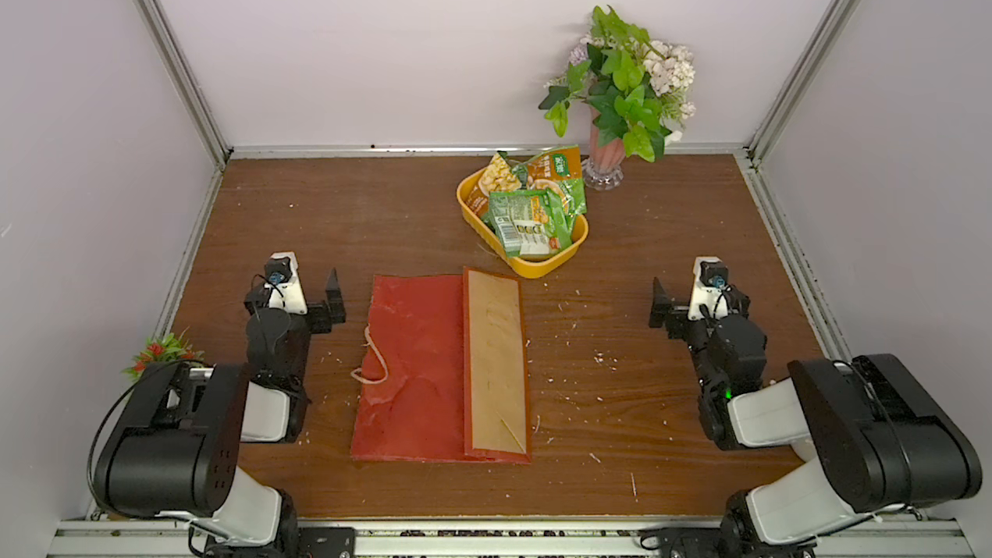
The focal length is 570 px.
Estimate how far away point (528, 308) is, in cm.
99.1
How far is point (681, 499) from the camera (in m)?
0.80
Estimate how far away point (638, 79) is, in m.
0.90
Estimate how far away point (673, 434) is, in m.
0.85
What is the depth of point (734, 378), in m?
0.71
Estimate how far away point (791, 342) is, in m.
0.95
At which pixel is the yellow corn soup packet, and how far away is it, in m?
(499, 175), 1.080 m
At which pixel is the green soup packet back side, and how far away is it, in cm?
(528, 224), 103.0 cm
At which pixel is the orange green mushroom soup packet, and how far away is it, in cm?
(560, 171), 105.3 cm
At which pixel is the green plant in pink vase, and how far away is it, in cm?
(633, 84), 90.3 cm
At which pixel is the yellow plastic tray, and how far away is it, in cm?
(530, 268), 99.6 cm
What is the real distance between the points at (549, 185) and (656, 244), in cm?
24.5
